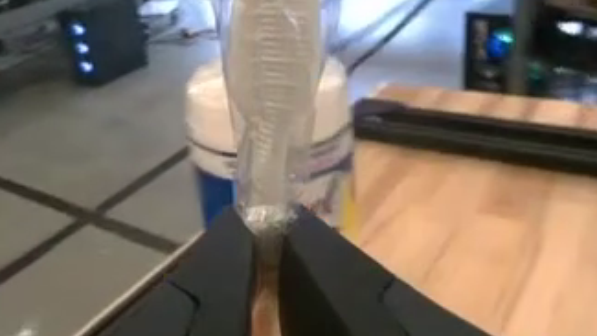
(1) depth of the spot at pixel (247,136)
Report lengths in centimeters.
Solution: Around 9 centimeters.
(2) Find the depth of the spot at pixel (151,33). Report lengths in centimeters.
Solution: It's roughly 449 centimeters from the lens.
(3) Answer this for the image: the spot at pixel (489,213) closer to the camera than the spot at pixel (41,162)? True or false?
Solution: true
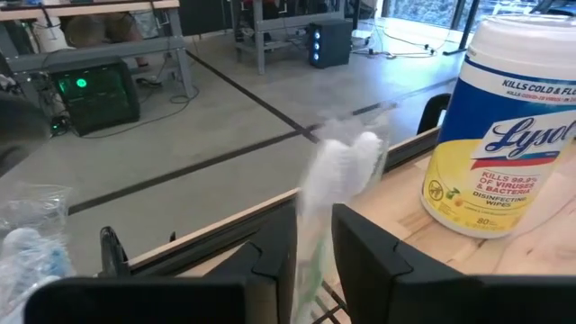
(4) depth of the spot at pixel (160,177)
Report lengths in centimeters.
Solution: Around 185 centimeters.
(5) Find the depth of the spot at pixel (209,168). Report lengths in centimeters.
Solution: It's roughly 194 centimeters from the lens.
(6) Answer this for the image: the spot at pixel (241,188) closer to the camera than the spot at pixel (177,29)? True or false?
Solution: true
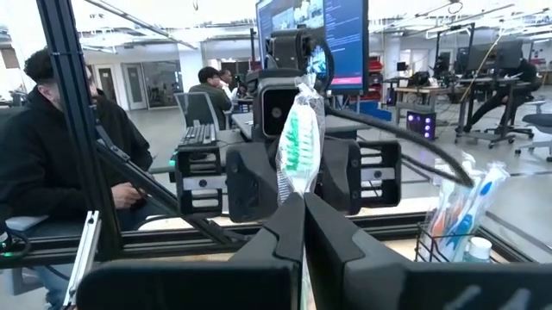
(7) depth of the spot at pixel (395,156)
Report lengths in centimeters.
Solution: Around 23 centimeters.
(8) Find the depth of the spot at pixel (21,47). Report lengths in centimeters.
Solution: It's roughly 341 centimeters from the lens.
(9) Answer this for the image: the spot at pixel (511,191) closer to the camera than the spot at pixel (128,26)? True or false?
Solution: true
